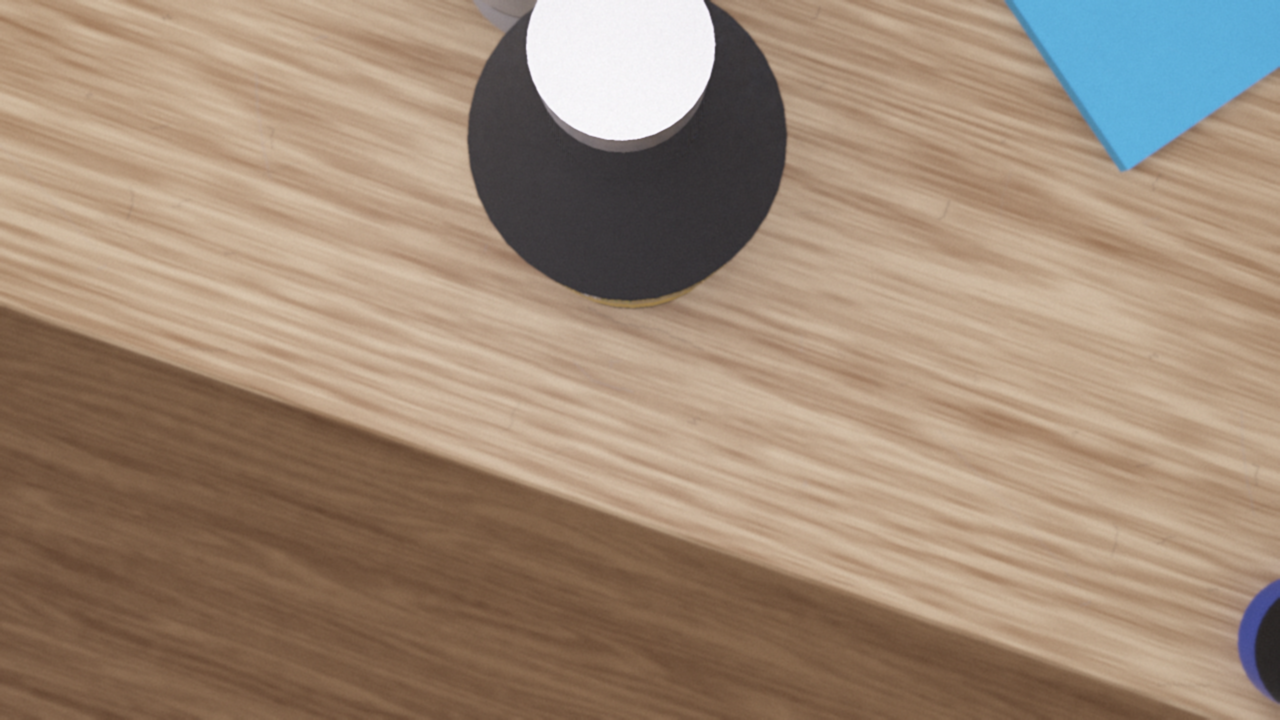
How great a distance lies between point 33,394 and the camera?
1.458 meters

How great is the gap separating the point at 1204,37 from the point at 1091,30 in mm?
40

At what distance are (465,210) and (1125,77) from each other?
240 mm

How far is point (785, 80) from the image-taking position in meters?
0.539

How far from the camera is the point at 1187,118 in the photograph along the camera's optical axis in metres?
0.531

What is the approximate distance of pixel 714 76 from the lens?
313 millimetres

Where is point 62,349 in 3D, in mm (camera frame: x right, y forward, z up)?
(-563, 1457, 10)

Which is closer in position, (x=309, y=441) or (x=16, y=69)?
(x=16, y=69)

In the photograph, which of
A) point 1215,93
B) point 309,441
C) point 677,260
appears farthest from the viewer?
point 309,441

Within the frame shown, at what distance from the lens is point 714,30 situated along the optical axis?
0.333 metres

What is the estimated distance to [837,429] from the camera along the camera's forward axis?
54.2cm

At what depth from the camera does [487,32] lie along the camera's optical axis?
21.23 inches

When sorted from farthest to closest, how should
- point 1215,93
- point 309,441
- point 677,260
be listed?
point 309,441 → point 1215,93 → point 677,260

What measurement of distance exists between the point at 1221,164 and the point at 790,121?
15.6cm

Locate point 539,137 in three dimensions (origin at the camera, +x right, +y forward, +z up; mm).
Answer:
(-21, 310, 46)

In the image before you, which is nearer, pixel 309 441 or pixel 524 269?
pixel 524 269

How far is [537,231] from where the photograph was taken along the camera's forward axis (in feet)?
1.109

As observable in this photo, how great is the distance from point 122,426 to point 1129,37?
3.819 feet

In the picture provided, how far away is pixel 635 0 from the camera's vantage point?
0.239 m

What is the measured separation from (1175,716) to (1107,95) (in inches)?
43.06

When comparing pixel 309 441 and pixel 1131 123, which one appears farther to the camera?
pixel 309 441

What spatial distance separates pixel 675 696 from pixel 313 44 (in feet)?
3.401

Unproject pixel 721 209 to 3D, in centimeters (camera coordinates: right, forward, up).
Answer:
(1.8, 33.2, 3.3)
